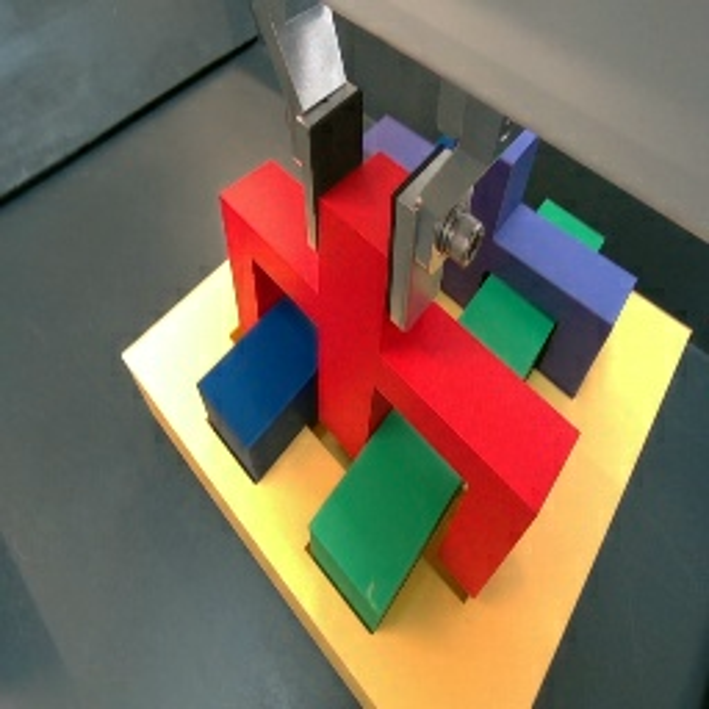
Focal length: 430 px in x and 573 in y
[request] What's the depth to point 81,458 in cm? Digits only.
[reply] 26.8
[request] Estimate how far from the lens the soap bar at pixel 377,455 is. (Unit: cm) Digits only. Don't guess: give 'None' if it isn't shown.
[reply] None
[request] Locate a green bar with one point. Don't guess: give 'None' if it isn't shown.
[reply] 391,516
